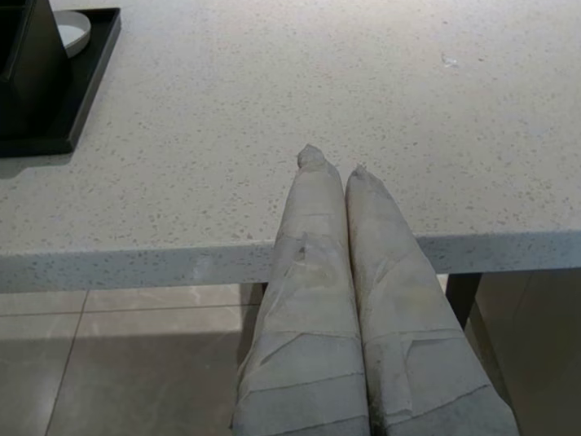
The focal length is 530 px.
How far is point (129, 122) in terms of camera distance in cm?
40.4

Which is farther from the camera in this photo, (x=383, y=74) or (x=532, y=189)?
(x=383, y=74)

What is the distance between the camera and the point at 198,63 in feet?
1.50

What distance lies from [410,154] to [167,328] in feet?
3.37

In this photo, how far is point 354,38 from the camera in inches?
19.41

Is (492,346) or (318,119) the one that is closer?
(318,119)

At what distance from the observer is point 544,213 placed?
1.102ft

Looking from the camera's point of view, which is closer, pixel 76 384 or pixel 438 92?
pixel 438 92

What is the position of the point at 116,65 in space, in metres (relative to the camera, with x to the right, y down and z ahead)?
(-0.154, -0.134, 0.463)

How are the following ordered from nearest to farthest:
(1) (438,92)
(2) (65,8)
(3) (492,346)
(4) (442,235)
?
(4) (442,235) → (1) (438,92) → (2) (65,8) → (3) (492,346)

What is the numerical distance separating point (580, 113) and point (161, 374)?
104.0 centimetres

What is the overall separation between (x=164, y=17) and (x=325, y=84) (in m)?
0.20

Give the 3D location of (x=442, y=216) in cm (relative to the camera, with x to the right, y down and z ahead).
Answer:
(9.7, -0.1, 33.2)

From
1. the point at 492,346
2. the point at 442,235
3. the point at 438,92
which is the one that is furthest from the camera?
the point at 492,346

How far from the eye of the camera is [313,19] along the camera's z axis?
0.52 m

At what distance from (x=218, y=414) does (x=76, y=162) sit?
89.0cm

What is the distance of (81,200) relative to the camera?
0.35 meters

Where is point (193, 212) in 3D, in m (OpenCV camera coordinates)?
(-0.063, -0.004, 0.341)

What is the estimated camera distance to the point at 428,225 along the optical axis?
1.075 ft

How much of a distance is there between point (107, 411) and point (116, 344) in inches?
6.45

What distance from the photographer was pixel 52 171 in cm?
37.1

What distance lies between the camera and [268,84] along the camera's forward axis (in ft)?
1.43
